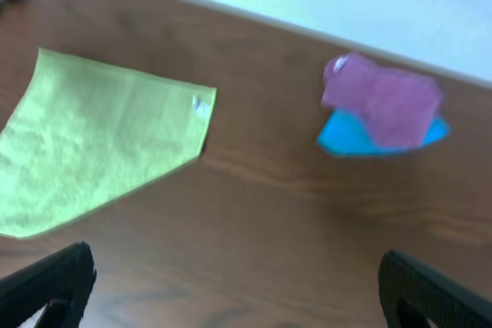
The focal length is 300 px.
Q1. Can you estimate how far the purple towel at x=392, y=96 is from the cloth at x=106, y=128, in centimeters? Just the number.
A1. 48.3

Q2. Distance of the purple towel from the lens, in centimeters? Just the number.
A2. 50.7

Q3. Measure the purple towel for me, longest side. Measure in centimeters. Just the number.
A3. 18.3

